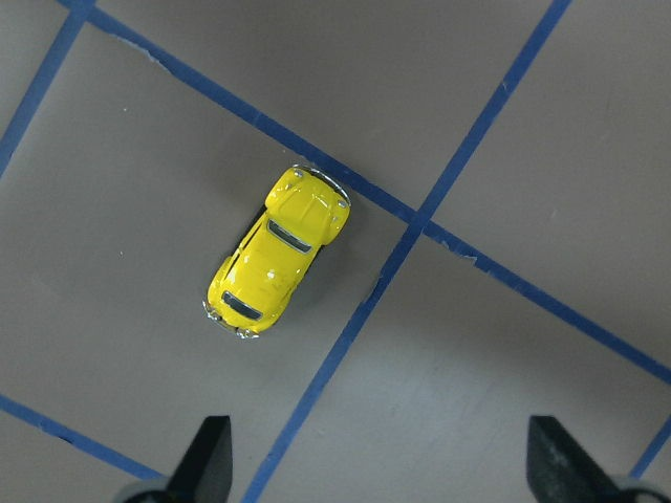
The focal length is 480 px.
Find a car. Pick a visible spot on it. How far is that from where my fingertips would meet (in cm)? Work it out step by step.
Where the fingertips would meet: pixel (375, 427), depth ~ 16.0 cm
Car: pixel (304, 214), depth ~ 27.4 cm
Forward = object depth - fingertip depth = 27.4 - 16.0 = 11.4 cm
Right of the fingertips ~ -3.2 cm
Down from the fingertips ~ -7.9 cm
Straight-line distance = sqrt(forward**2 + right**2 + down**2) = sqrt(11.4**2 + (-3.2)**2 + (-7.9)**2) = 14.2 cm
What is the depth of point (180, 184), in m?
0.291
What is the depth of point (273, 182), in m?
0.295
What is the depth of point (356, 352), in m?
0.316
